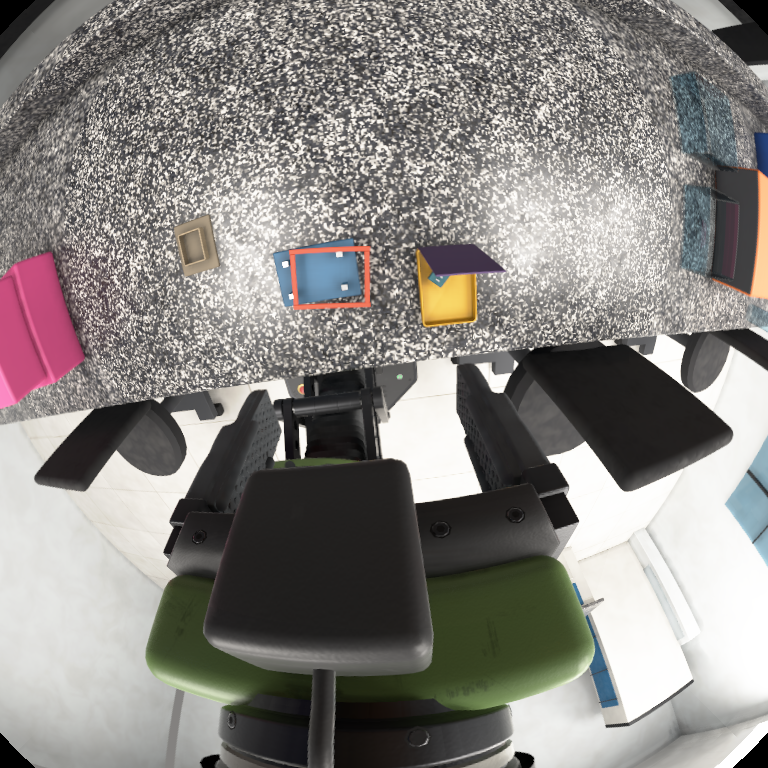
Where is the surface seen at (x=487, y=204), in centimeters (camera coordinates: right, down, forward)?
(17.7, -30.8, 45.5)

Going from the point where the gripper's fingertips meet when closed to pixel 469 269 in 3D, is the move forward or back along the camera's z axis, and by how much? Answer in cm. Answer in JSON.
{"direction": "forward", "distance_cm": 21.7}

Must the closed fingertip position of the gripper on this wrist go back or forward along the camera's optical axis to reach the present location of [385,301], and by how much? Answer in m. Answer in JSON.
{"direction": "forward", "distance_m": 0.381}

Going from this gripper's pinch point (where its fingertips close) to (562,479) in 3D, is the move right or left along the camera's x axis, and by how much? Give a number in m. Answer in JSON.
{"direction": "right", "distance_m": 0.063}

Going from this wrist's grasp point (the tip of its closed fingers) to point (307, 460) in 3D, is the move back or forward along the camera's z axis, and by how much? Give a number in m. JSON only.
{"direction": "forward", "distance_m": 0.373}

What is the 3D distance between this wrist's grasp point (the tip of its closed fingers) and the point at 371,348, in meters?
0.431

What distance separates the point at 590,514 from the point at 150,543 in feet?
14.412

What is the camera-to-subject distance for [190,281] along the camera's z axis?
49.0cm

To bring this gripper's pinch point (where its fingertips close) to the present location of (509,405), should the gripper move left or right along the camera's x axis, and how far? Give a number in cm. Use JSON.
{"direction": "right", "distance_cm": 5.9}

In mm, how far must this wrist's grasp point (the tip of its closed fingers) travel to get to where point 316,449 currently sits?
570

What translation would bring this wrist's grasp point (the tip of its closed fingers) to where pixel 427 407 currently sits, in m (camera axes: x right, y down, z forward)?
(0.232, 0.112, 1.423)

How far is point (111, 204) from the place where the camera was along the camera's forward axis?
0.383 metres

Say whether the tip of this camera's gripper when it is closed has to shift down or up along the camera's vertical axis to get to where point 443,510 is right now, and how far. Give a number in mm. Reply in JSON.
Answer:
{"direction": "down", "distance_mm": 21}

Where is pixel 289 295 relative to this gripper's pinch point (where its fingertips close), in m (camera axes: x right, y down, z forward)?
(-0.148, -0.156, 0.335)

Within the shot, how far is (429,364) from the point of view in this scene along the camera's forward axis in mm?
1458

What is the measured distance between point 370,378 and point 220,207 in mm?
597

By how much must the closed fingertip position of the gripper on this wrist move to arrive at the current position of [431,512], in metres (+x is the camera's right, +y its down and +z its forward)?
(0.022, 0.022, -0.090)

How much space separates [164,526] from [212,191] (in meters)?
2.892

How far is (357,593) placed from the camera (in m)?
0.034

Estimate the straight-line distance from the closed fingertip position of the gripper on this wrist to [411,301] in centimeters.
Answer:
41.7
